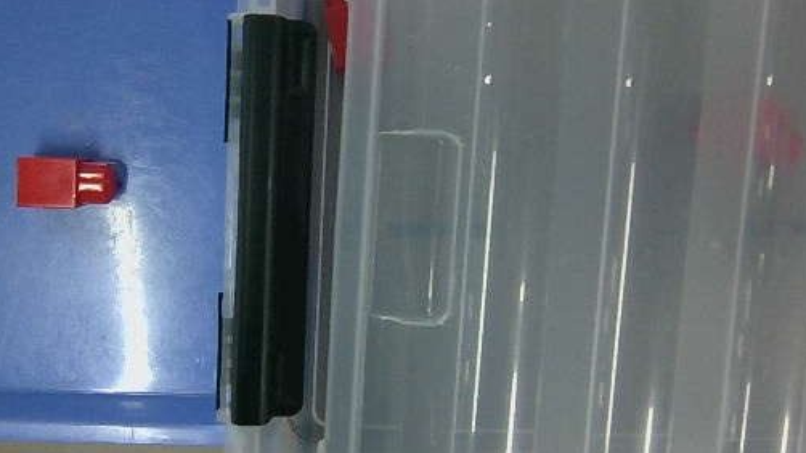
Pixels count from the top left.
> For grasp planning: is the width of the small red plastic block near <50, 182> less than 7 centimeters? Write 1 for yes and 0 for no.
1
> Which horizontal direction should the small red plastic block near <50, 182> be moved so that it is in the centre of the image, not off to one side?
Right
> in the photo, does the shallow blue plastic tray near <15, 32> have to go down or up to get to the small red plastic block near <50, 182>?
Down
